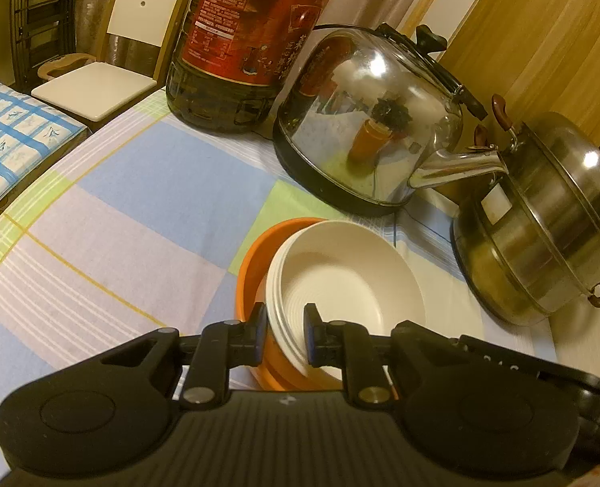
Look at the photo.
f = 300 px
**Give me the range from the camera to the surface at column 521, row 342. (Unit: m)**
0.380 meters.

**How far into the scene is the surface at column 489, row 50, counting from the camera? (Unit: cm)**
32.7 centimeters.

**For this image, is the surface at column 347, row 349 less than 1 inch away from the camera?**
No.

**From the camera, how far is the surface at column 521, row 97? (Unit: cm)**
36.0 centimeters.

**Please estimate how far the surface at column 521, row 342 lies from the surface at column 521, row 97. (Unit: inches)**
16.2 inches.

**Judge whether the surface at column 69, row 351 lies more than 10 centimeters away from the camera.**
Yes.

